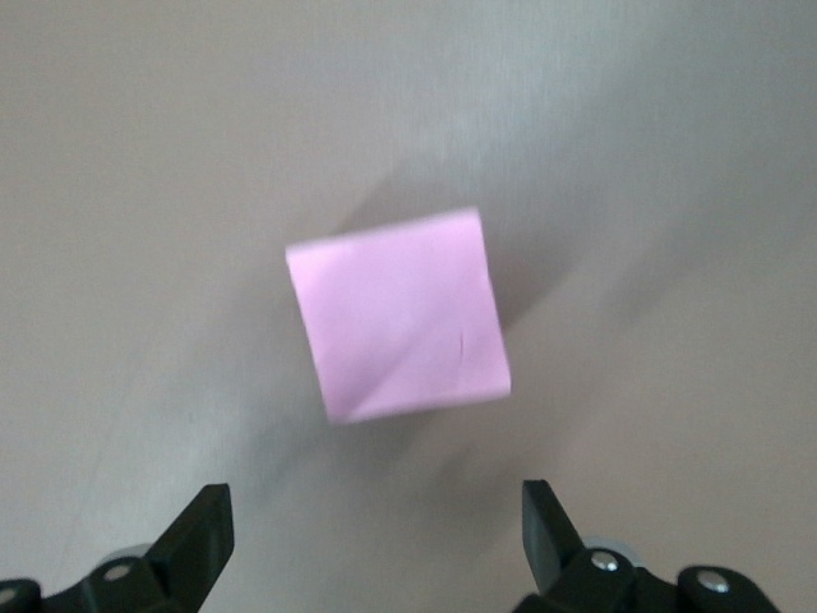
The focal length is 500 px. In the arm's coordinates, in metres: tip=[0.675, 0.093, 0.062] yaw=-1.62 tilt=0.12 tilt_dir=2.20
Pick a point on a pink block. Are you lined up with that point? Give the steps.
Pink block: pixel (396, 299)
Where the gripper would land: (400, 409)
Gap right in the image ≈ 0.006 m
Gap up in the image ≈ 0.062 m
Image right, in the arm's axes = (cos(yaw), sin(yaw)) = (cos(-1.62), sin(-1.62)) = (-0.049, -0.999)
Image up, in the arm's axes = (-sin(yaw), cos(yaw)) = (0.999, -0.049)
Move = gap right × image right + gap up × image up = 0.006 × (-0.049, -0.999) + 0.062 × (0.999, -0.049) = (0.062, -0.009) m
Goal = tip + move = (0.675, 0.093) + (0.062, -0.009) = (0.737, 0.084) m
Length of the move = √(0.062² + (-0.009)²) = 0.063 m
Lined up (within 0.02 m)? 0.063 ≥ 0.02, so no
